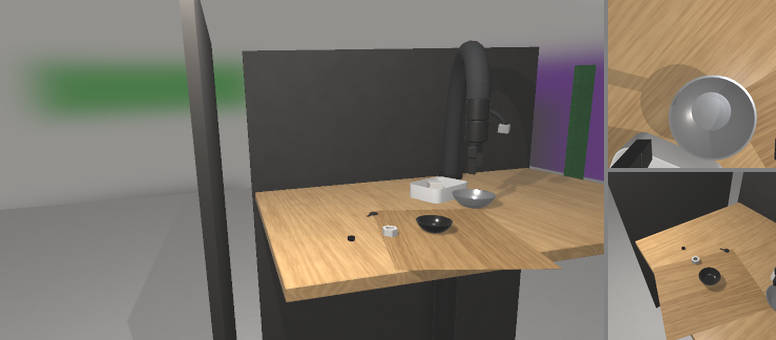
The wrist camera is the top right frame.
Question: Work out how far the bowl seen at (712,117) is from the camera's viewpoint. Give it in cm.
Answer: 21.6 cm

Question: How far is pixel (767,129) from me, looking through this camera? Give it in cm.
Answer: 21.3 cm

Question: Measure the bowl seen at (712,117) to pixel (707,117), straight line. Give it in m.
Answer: 0.008 m

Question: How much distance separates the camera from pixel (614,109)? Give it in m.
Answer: 0.235 m

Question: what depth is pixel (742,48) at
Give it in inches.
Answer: 8.1 in

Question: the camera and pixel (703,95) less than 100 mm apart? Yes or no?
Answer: no

